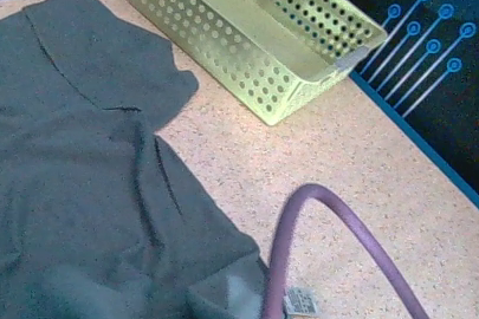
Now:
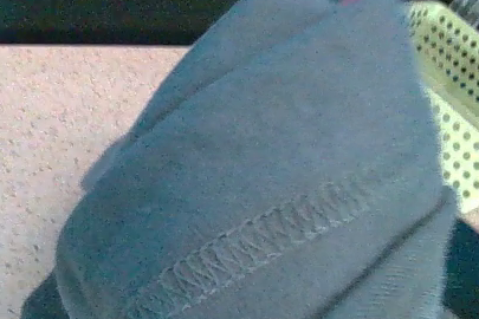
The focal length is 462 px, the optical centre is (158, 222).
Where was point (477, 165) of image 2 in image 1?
[271, 81]
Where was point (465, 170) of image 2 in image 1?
[263, 87]
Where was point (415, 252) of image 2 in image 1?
moved
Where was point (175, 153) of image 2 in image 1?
moved
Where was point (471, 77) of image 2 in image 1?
out of view
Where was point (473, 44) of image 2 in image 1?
out of view
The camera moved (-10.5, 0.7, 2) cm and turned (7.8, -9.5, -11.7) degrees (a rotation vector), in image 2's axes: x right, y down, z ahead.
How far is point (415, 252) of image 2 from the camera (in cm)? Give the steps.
Match in image 1: it moved, so can't triangulate
Depth by eye ≈ 6.7 cm
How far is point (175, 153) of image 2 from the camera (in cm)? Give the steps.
Match in image 1: it moved, so can't triangulate
Depth by eye ≈ 6.9 cm
